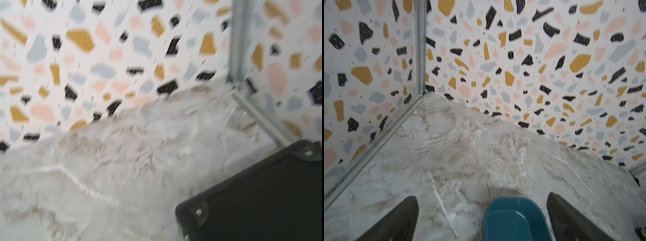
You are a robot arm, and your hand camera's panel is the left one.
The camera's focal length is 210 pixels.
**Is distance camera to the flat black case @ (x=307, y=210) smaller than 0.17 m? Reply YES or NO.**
NO

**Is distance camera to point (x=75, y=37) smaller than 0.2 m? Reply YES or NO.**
NO

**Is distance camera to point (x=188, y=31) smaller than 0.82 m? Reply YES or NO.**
YES

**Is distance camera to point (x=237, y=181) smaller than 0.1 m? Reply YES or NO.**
NO

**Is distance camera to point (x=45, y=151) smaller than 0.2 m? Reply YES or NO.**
NO

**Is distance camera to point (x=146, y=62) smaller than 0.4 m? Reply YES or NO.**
NO

